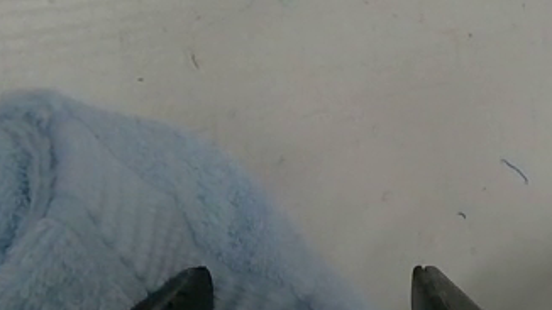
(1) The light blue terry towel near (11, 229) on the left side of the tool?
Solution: yes
